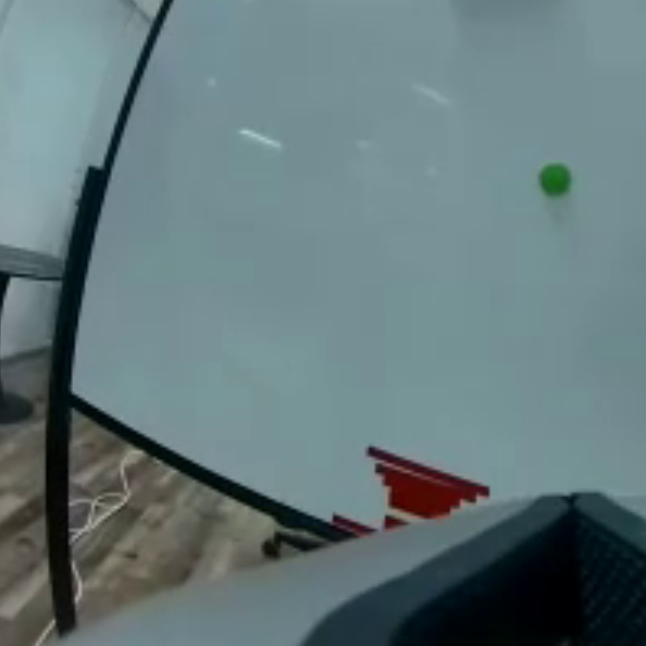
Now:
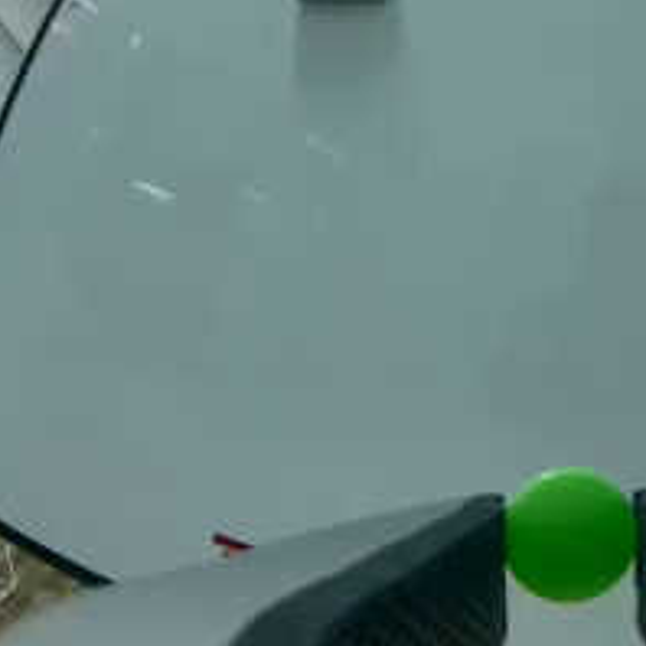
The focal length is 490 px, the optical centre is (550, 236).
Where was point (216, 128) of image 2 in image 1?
[373, 59]
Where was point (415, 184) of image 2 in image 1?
[579, 115]
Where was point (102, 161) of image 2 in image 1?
[254, 92]
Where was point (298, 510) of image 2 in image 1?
[451, 429]
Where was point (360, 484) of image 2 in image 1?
[515, 406]
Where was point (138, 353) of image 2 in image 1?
[294, 275]
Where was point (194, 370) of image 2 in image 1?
[351, 291]
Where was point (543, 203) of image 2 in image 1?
out of view
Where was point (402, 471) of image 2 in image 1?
[558, 395]
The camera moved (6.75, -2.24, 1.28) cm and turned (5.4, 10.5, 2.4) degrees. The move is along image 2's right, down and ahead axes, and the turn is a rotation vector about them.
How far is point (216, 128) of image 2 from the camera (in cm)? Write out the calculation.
Match in image 1: (373, 59)
Lens distortion: too large to triangulate
Estimated depth ~ 46.7 cm
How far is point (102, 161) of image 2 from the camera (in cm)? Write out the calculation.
Match in image 1: (254, 92)
Lens distortion: too large to triangulate
Estimated depth ~ 44.9 cm
